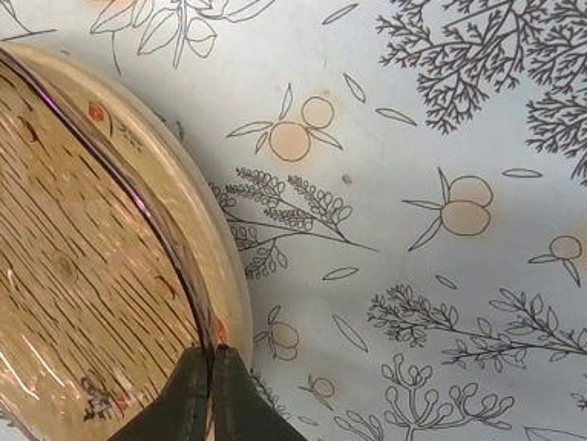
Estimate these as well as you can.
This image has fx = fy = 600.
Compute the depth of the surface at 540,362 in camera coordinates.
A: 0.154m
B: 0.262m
A
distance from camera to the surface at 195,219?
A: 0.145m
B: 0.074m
A
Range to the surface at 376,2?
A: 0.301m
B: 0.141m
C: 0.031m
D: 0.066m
B
